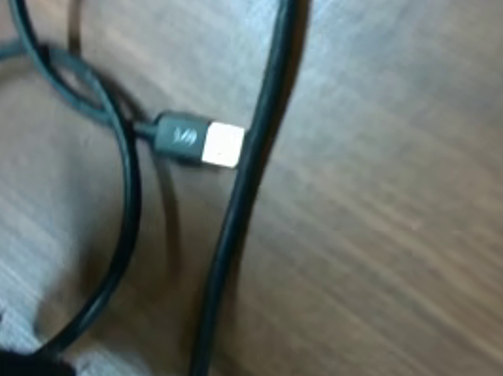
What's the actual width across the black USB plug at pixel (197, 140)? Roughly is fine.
Something like 15 millimeters.
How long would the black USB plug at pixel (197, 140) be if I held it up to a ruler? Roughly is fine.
Best guess, 30 millimeters.
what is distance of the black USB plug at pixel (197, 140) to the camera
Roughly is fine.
It's 203 millimeters away.
